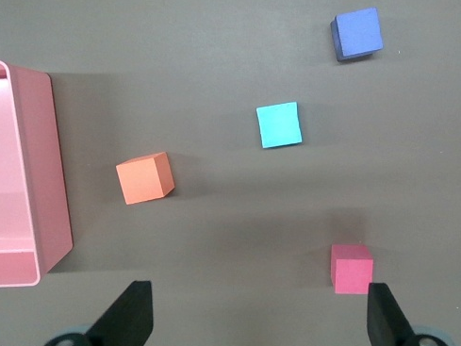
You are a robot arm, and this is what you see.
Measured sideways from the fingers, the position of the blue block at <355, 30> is 0.110 meters right.
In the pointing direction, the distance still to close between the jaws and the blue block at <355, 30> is 0.371 meters.
